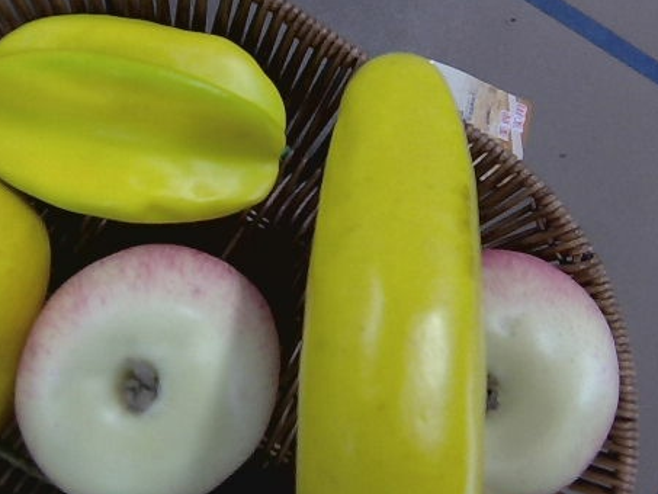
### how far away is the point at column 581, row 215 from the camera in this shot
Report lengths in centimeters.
Estimated at 30.2 cm.

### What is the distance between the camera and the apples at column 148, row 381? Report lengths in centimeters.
18.7 cm, roughly.

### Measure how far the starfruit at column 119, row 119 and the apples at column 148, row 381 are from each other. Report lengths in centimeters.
Looks like 7.8 cm.

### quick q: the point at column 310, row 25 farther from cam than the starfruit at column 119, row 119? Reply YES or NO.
YES

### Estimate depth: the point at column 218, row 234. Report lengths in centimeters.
Approximately 26.0 cm.

